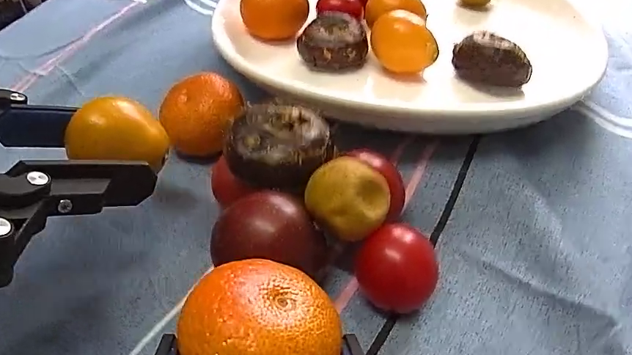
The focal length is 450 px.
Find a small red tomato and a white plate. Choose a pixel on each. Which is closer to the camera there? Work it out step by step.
Small red tomato: at (394, 260), depth ≈ 14.3 cm
White plate: at (565, 49), depth ≈ 22.6 cm
Comparison: 14.3 < 22.6
Closer: small red tomato
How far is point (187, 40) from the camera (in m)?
0.316
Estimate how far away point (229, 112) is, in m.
0.212
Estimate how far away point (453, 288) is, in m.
0.158
